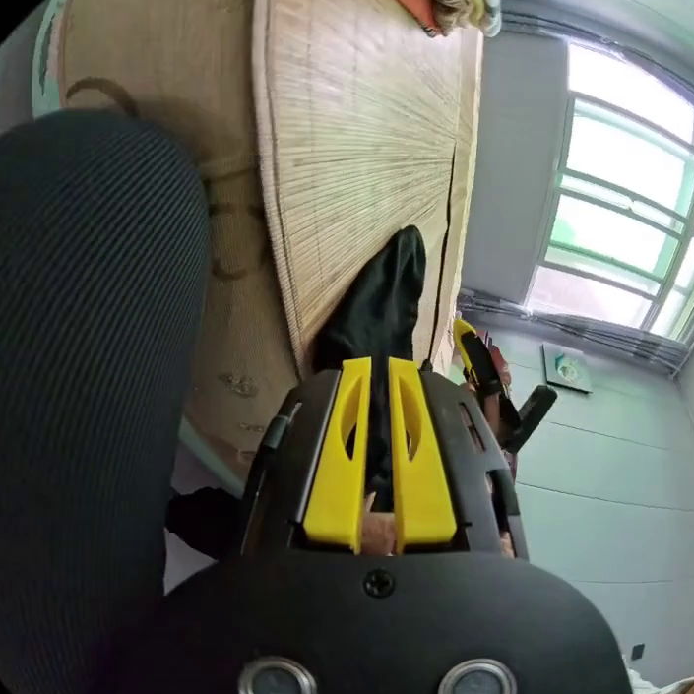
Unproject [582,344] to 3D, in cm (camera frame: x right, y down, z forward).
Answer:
(253.2, -8.1, 233.8)

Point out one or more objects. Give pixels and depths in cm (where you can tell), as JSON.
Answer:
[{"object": "black pants", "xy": [389, 281], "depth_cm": 39.0}, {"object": "window", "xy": [630, 221]}]

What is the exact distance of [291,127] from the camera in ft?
0.562

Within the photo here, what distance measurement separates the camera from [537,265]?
2273 millimetres

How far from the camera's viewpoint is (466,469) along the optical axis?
0.226 feet

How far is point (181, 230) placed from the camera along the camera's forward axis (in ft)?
0.470

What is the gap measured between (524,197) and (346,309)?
8.407 feet

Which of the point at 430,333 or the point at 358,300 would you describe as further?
the point at 430,333

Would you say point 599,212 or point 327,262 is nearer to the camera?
point 327,262

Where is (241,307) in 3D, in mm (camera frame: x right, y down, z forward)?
(-92, -35, 235)

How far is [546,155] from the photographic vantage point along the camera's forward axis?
1.613 meters

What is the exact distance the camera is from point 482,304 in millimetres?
2616

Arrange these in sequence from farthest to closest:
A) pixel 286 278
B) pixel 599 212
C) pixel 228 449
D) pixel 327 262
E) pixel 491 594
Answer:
pixel 599 212 → pixel 228 449 → pixel 327 262 → pixel 286 278 → pixel 491 594

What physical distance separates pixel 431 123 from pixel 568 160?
7.652 feet

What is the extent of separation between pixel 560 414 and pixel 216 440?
8.360 ft

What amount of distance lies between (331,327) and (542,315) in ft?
9.782

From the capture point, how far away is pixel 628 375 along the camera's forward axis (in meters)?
2.005

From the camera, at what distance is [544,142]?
5.101 ft
